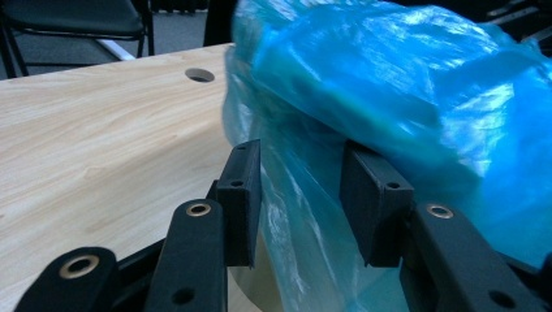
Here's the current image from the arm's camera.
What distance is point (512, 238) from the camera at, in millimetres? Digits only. 90
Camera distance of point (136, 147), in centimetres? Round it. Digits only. 32
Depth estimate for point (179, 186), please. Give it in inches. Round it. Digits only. 12
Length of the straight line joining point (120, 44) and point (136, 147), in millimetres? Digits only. 1594
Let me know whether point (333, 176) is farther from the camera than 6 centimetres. Yep
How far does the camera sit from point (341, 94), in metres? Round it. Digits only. 0.09
